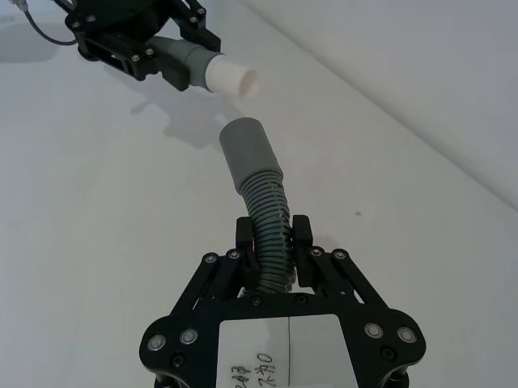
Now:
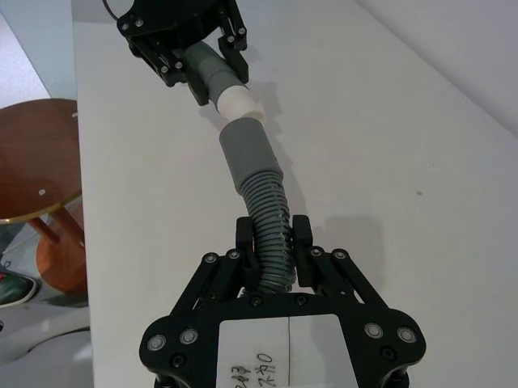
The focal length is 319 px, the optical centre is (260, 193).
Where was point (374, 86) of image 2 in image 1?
[299, 110]
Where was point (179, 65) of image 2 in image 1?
moved
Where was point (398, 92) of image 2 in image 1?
[322, 116]
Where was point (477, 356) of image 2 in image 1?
[422, 377]
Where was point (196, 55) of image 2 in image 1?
moved
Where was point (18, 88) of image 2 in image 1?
out of view
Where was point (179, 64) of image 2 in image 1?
moved
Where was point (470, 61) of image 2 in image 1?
[383, 85]
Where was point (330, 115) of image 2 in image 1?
hidden
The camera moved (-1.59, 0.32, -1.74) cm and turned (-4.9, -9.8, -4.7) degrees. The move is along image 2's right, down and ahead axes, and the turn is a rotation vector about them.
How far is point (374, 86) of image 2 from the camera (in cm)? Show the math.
In image 1: (299, 110)
Lens distortion: small
With the camera's turn undone = (299, 110) rotated by (4.9, 9.8, 4.7) degrees = (366, 82)
Parallax in x = 366 − 374 = -8 px, too small to triangulate
Depth ≈ 39.7 cm
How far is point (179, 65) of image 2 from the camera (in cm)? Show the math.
In image 1: it moved, so can't triangulate
Depth ≈ 22.3 cm
